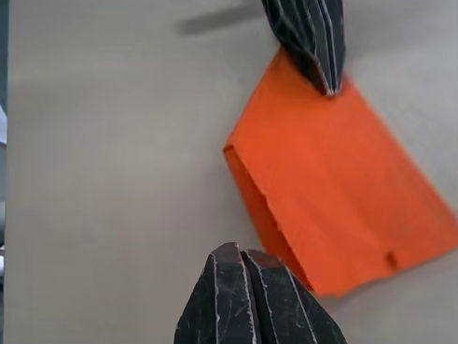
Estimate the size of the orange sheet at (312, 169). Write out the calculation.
Actual size: about 10.0 cm
Opposite edges: (254, 94), (392, 273)
Size in pixels = sqrt((392 - 254)^2 + (273 - 94)^2) = 226 px
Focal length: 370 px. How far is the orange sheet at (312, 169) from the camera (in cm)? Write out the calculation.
Distance = focal length * actual size / size in pixels = 370 * 10.0 / 226 = 16.4 cm
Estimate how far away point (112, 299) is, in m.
0.132
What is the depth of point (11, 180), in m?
0.156
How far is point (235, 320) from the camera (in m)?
0.063
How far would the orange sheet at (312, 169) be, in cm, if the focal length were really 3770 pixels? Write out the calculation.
Distance = focal length * actual size / size in pixels = 3770 * 10.0 / 226 = 166.8 cm
